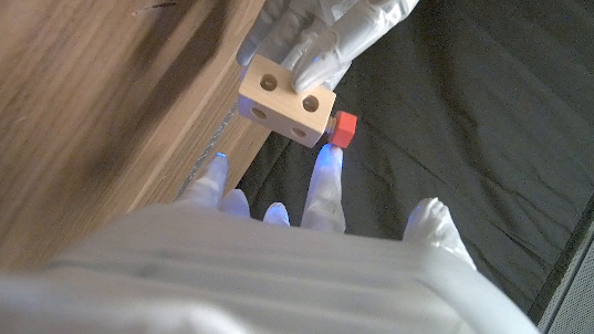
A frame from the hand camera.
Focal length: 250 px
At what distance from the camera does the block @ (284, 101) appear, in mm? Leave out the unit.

164

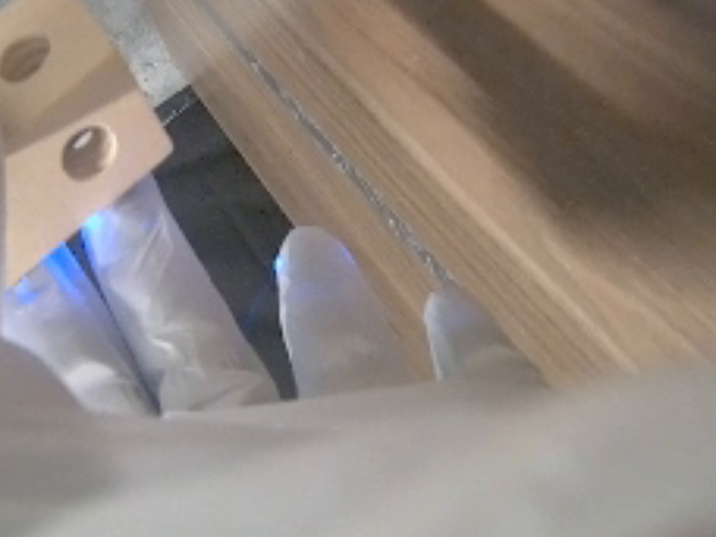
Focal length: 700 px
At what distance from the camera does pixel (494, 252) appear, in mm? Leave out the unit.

284

